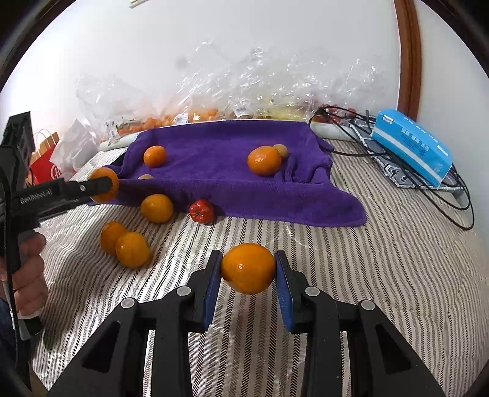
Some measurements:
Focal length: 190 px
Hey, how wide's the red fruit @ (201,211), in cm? Around 2.6 centimetres, I'd say.
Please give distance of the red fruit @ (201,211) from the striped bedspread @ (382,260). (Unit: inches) My estimate is 7.2 inches.
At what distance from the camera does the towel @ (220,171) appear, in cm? It's roughly 25.6 centimetres from the lens.
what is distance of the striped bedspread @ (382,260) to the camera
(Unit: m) 0.139 metres from the camera.
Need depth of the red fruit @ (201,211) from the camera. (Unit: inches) 7.1 inches from the camera.
